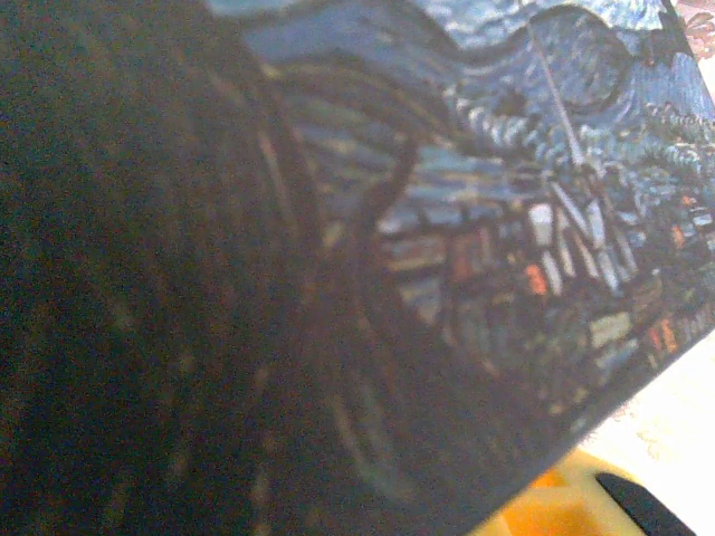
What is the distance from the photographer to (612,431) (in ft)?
1.875

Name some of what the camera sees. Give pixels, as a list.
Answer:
- starry blue box (469, 223)

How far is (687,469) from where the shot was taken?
1.680 feet

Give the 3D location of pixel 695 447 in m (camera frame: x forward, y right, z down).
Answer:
(0.519, 0.402, 0.215)

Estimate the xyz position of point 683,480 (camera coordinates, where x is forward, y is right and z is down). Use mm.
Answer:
(510, 381, 251)

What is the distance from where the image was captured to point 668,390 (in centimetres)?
54.1

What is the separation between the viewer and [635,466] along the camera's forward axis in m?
0.542

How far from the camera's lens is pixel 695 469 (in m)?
0.510

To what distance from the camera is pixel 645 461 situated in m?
0.538

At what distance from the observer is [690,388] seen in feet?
1.742

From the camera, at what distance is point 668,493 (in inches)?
20.22
